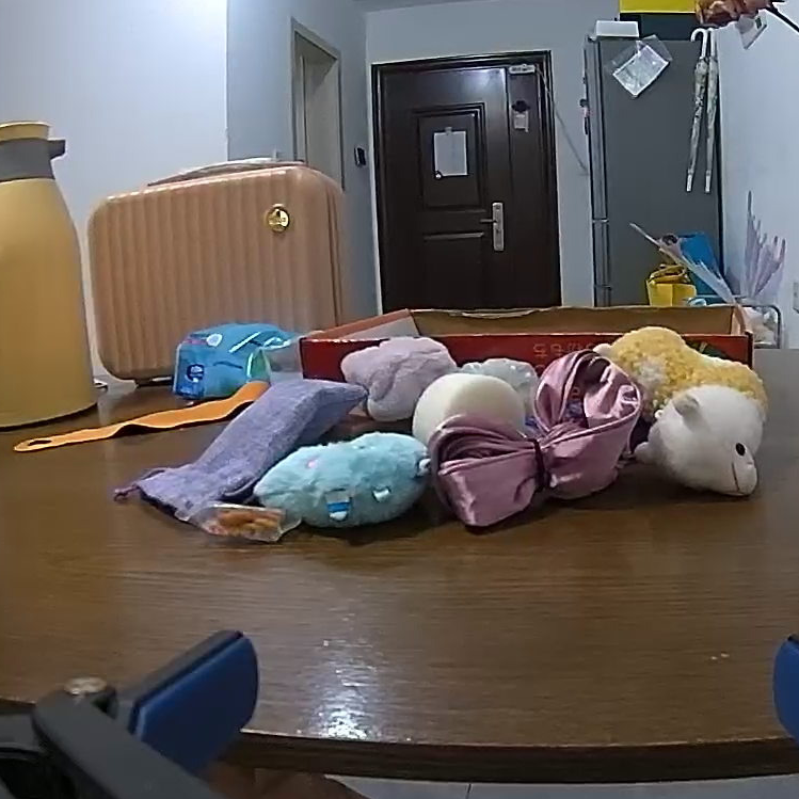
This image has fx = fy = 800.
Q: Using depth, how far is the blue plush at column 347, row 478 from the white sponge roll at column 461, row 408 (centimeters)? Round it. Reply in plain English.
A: As the crow flies, the blue plush to the white sponge roll is 9 cm.
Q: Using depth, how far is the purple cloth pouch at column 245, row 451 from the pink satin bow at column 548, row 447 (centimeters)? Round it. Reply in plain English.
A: As the crow flies, the purple cloth pouch to the pink satin bow is 17 cm.
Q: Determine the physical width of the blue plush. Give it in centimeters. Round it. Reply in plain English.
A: The blue plush measures 4 cm across.
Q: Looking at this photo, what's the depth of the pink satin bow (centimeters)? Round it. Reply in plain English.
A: The z-distance from the camera to the pink satin bow is 40 cm.
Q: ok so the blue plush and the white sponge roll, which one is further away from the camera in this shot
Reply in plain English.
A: Looking at the blue plush and the white sponge roll, the one further back is the white sponge roll.
